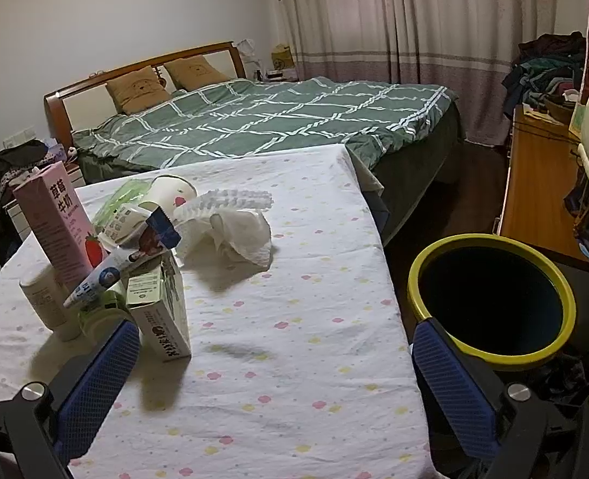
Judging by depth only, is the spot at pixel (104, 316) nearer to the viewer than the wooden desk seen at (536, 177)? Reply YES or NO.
YES

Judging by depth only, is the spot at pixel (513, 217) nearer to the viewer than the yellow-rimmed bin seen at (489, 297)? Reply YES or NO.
NO

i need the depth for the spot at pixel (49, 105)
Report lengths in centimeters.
175 centimeters.

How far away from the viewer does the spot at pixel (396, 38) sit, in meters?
2.57 meters.

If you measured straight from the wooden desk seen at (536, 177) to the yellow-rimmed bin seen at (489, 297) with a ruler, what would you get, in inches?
Close to 26 inches.

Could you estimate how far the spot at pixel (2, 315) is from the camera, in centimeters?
It's about 33 centimeters away.

